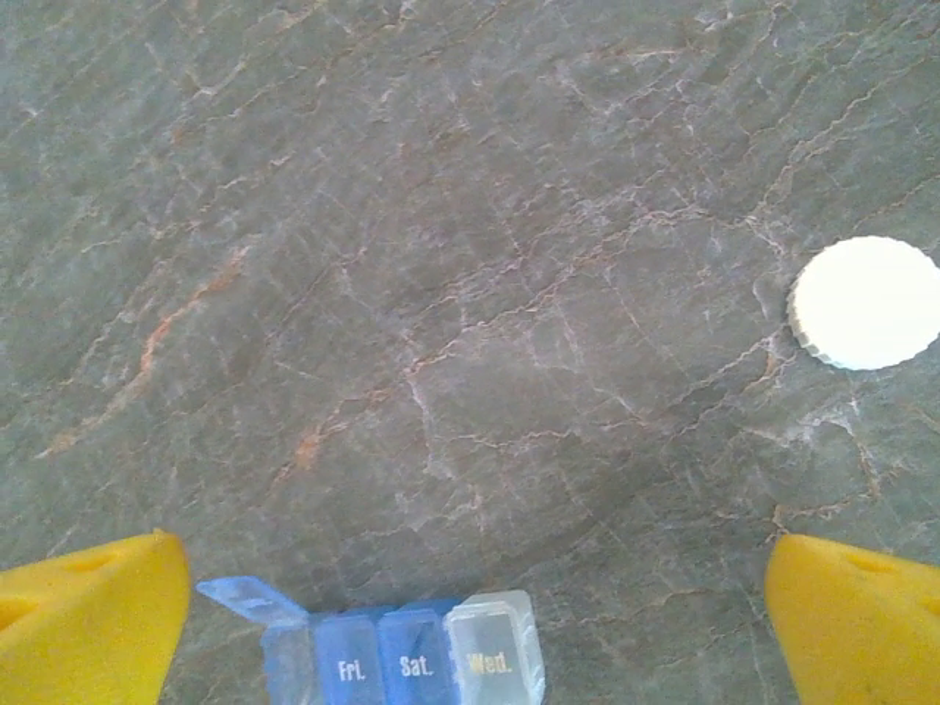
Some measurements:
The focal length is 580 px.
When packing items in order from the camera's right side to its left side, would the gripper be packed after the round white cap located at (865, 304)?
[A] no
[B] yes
B
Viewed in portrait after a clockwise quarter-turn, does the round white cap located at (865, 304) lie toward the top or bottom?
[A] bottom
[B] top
A
